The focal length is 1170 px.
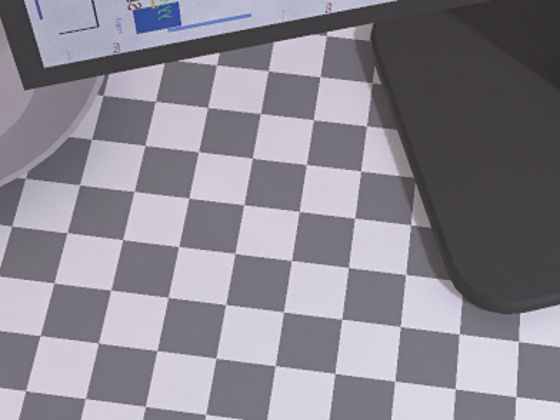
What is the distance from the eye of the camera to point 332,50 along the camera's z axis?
0.56 metres

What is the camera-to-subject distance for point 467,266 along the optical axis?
19.35 inches

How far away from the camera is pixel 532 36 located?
1.814ft

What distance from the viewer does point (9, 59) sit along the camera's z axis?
55.5 cm

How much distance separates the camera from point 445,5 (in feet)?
1.42

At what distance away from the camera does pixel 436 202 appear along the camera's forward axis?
0.51 m
